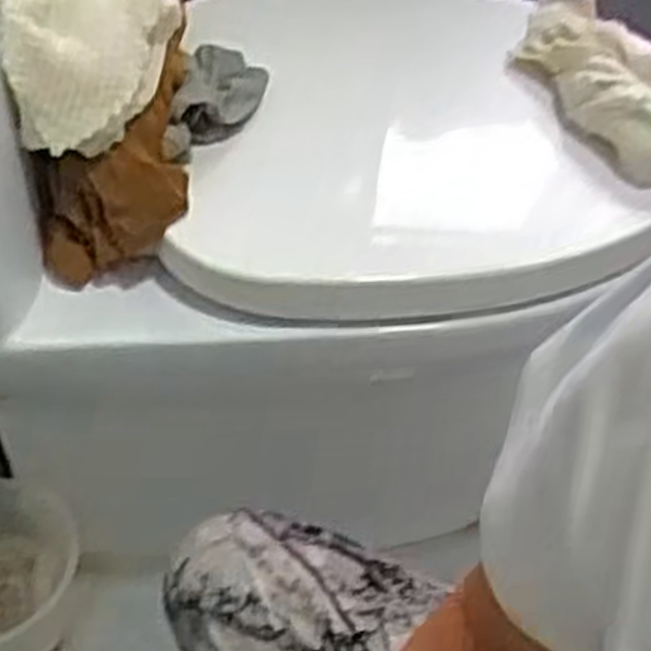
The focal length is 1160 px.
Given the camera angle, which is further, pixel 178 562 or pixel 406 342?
pixel 406 342

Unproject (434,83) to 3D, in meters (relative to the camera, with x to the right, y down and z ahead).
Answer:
(0.117, -0.258, 1.262)

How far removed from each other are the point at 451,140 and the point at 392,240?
133mm

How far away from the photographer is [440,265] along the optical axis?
1.39 m

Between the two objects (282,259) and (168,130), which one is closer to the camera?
(168,130)

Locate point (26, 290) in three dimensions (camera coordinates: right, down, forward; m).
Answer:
(-0.231, -0.027, 0.892)

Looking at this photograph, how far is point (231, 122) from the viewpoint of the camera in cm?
90.5

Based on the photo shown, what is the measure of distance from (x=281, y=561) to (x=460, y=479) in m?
0.48

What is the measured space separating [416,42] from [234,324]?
1.595 feet

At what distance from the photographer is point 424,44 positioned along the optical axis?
1218 mm

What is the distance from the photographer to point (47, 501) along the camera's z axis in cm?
104.3

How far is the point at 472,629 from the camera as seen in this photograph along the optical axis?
0.48m

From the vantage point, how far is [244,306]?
84.5 cm

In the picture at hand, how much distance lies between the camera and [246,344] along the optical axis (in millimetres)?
864

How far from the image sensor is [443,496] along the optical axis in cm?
117.0

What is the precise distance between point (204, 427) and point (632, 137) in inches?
16.48

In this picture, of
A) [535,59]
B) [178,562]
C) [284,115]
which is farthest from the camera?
[284,115]

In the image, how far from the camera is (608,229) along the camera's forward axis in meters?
1.23

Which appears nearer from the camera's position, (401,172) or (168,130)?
(168,130)

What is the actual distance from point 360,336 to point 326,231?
1.592 feet

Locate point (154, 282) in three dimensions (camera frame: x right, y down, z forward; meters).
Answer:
(-0.129, -0.032, 0.876)

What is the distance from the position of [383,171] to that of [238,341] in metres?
0.51

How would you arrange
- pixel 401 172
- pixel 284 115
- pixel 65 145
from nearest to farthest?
1. pixel 65 145
2. pixel 284 115
3. pixel 401 172
